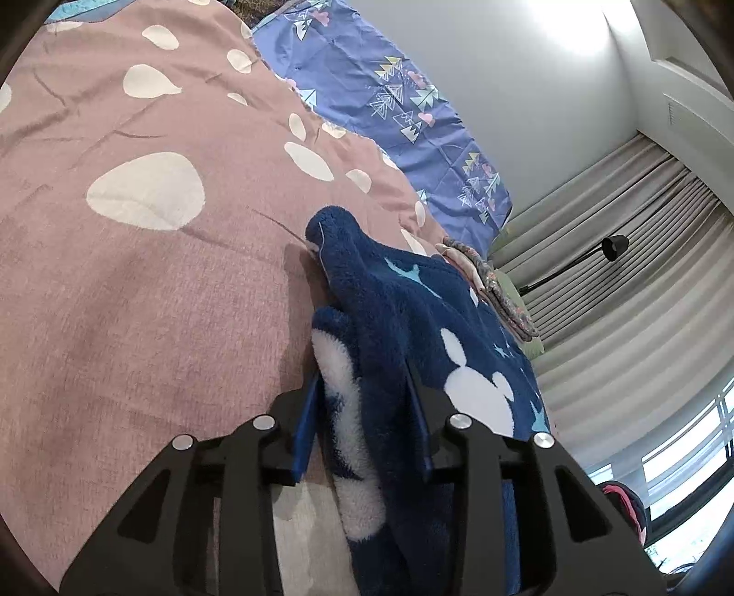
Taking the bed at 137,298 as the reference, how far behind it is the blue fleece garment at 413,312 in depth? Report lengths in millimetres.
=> 64
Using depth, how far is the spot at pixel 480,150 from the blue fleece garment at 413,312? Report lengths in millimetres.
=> 1382
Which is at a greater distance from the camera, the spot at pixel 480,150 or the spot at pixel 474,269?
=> spot at pixel 480,150
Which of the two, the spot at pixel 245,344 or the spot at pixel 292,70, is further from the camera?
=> spot at pixel 292,70
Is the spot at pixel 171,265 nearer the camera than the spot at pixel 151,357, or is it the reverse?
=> spot at pixel 151,357
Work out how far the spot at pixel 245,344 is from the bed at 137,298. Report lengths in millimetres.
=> 48
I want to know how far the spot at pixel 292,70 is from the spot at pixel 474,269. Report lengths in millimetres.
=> 827
